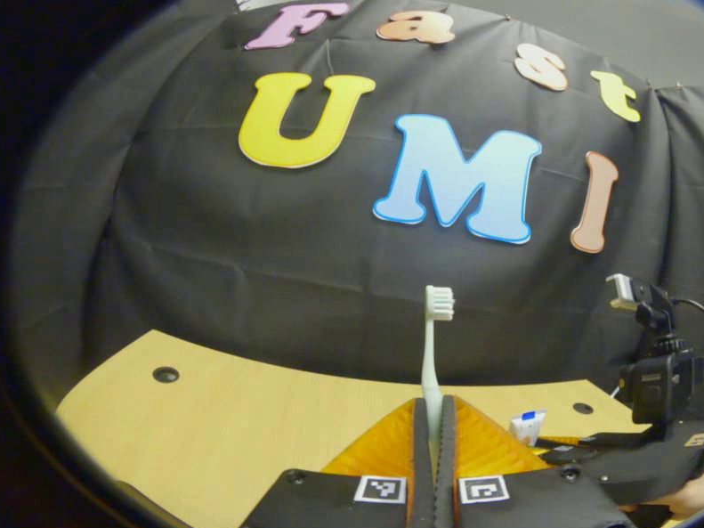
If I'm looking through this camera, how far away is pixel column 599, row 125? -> 0.565 metres
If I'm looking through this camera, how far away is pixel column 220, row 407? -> 0.396 metres
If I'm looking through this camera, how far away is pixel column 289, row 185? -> 0.679 metres
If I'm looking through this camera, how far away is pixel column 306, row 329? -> 0.688 metres
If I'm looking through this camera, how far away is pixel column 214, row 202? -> 0.692 metres
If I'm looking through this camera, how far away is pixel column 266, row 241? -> 0.686 metres
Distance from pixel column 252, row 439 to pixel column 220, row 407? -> 0.096 metres
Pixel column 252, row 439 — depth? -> 0.338 metres
